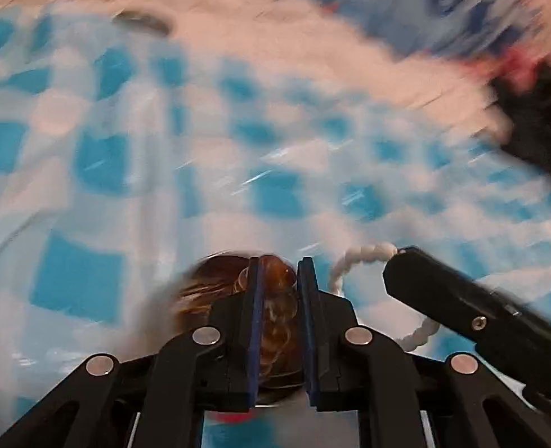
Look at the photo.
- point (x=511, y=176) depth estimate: 68cm.
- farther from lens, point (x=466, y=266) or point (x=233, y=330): Point (x=466, y=266).
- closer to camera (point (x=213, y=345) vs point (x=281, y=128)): Point (x=213, y=345).
